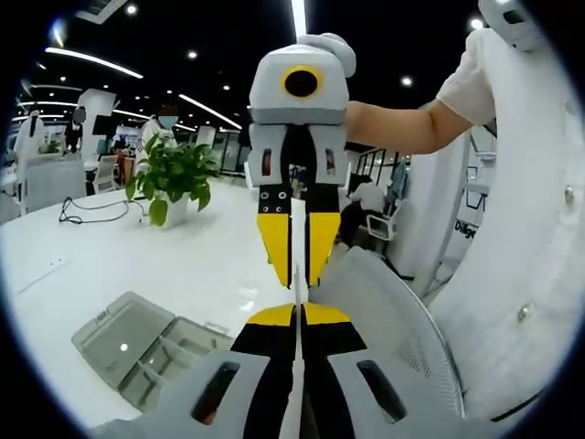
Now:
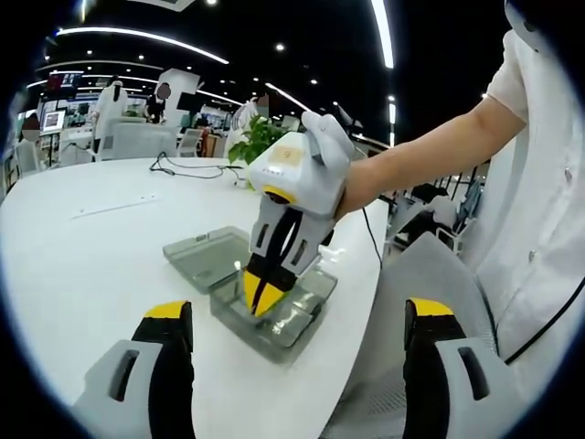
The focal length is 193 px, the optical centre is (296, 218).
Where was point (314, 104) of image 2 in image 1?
[228, 111]
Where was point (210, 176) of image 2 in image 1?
[116, 216]
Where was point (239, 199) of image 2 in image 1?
[142, 243]
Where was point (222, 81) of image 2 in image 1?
[137, 98]
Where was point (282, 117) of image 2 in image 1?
[198, 128]
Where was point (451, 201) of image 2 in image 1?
[376, 187]
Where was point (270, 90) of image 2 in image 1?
[182, 101]
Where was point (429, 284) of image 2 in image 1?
[368, 321]
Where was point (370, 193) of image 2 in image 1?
moved
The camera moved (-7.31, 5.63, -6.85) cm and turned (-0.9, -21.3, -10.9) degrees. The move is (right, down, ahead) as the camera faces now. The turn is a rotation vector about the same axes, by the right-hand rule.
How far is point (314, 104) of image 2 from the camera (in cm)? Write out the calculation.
Same point in image 1: (228, 111)
Lens distortion: too large to triangulate
Estimated depth ≈ 459.9 cm
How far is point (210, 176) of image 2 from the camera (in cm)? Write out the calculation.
Same point in image 1: (116, 216)
Lens distortion: too large to triangulate
Estimated depth ≈ 78.7 cm
